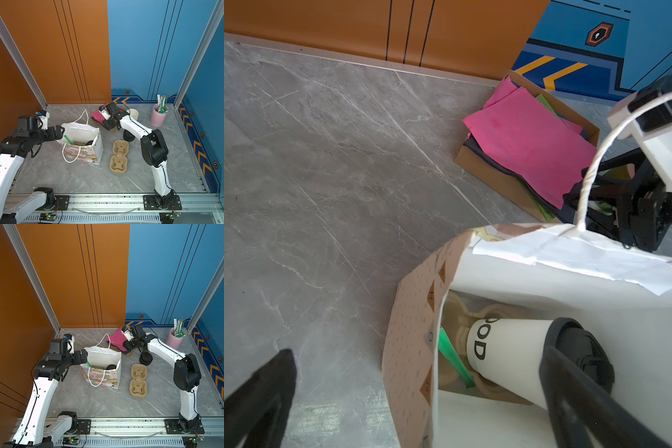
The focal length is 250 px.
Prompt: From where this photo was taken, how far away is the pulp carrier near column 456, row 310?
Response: 34.9 cm

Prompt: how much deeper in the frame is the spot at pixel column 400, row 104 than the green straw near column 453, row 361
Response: 15.9 cm

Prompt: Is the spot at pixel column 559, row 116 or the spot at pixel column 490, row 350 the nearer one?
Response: the spot at pixel column 490, row 350

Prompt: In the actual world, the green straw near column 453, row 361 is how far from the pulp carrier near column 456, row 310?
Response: 6.0 cm

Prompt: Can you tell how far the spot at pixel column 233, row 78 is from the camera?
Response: 38.0 cm

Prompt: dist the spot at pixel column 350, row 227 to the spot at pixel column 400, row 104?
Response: 24.7 cm

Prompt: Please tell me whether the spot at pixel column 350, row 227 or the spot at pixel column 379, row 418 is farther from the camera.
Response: the spot at pixel column 350, row 227

